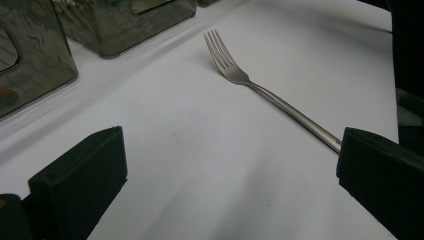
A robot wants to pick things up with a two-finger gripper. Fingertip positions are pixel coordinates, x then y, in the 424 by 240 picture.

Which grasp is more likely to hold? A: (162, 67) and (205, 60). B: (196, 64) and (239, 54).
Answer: B

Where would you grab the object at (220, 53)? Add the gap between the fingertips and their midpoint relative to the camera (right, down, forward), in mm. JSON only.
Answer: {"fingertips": [[197, 59], [234, 52]], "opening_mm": 45, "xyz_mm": [5, -69, 232]}

